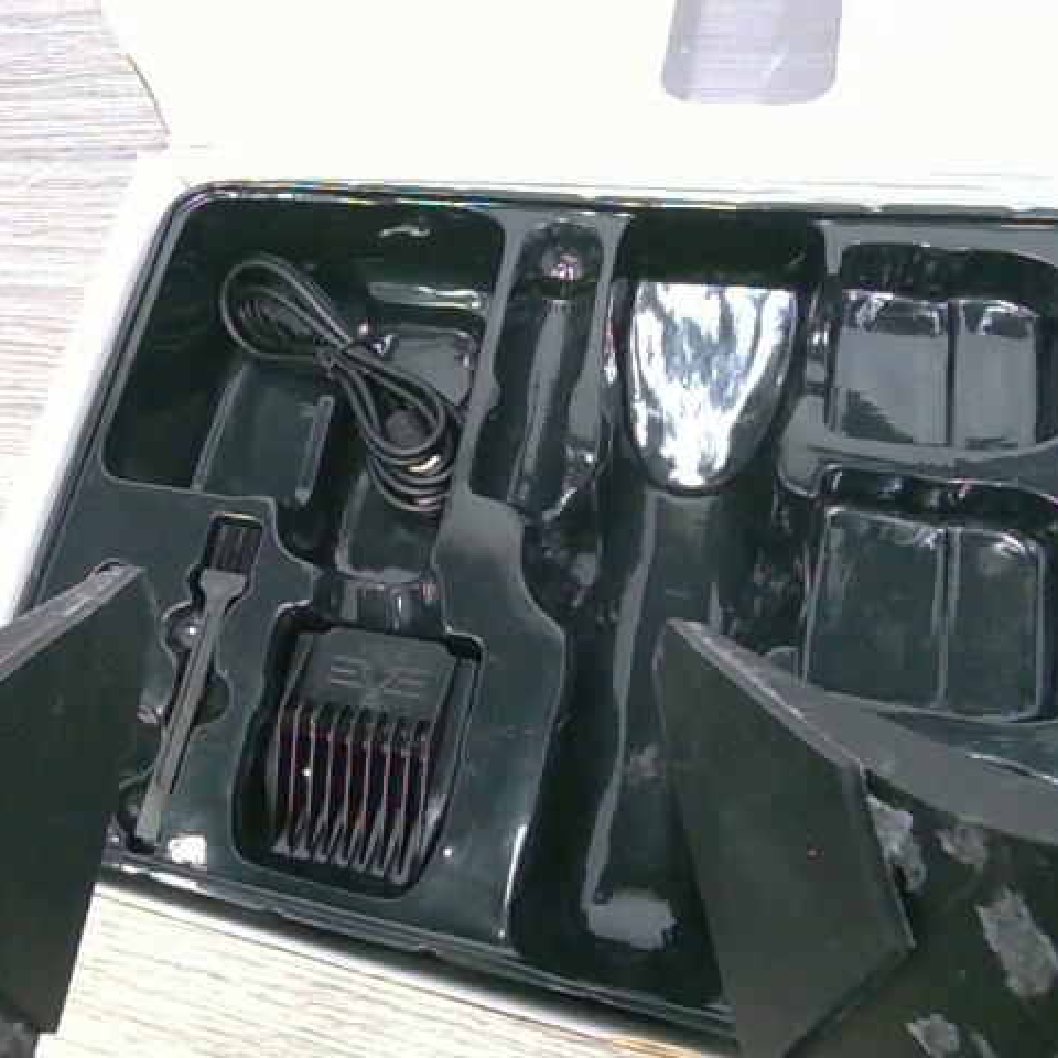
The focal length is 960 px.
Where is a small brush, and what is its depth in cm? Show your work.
Location: (234, 534)
Opposite edges: (144, 843), (240, 518)
Size in the image = sqrt((240 - 144)^2 + (843 - 518)^2) = 339 px
True size: about 8.2 cm
Depth = focal length * true size / size in the image = 960 * 8.2 / 339 = 23.2 cm
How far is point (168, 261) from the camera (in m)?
0.280
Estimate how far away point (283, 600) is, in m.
0.235
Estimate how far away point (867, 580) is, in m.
0.217
